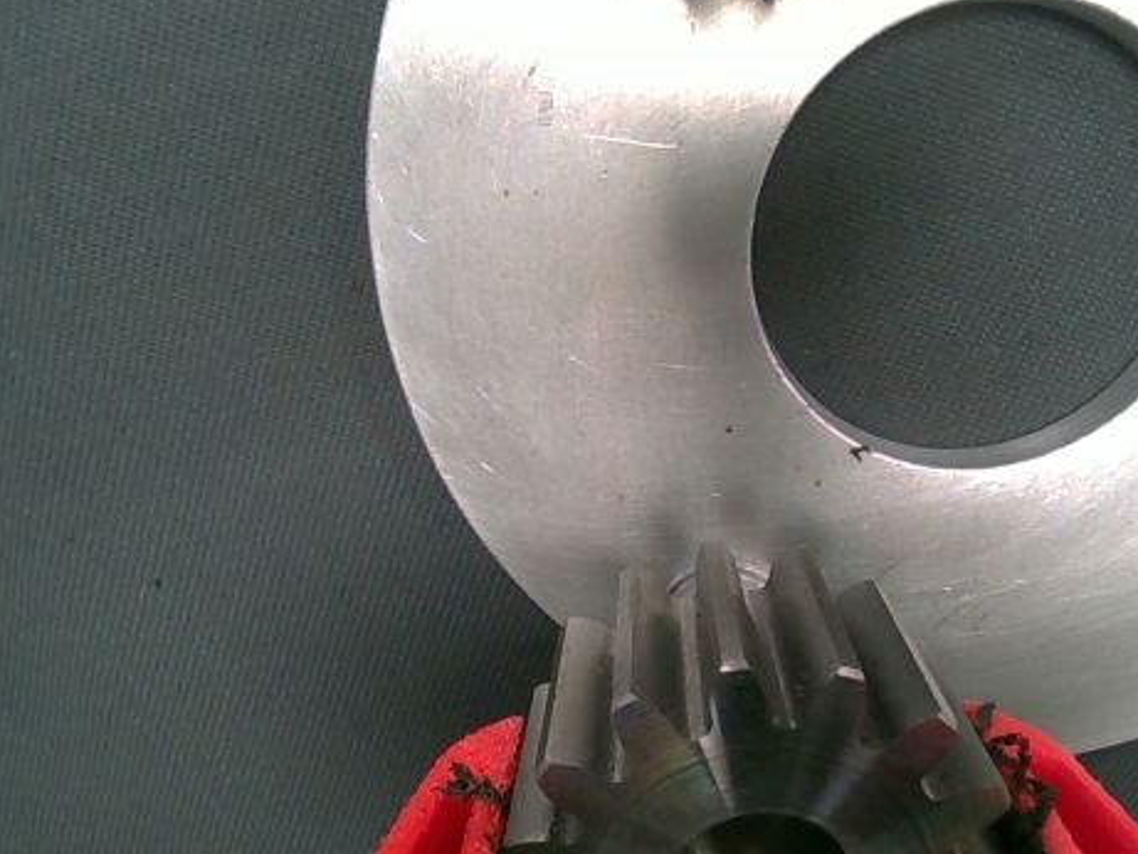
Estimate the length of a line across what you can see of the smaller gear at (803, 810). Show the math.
Real span ≈ 3.9 cm
Opposite edges: (514, 790), (990, 824)
Apparent span = sqrt((990 - 514)^2 + (824 - 790)^2) = 477 px
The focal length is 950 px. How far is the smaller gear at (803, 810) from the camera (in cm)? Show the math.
Depth = focal length * real span / apparent span = 950 * 3.9 / 477 = 7.8 cm
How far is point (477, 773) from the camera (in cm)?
8.2
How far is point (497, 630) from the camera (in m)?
0.132
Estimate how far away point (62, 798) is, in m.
0.146
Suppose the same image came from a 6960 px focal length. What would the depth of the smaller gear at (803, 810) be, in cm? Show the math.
Depth = focal length * real span / apparent span = 6960 * 3.9 / 477 = 56.9 cm
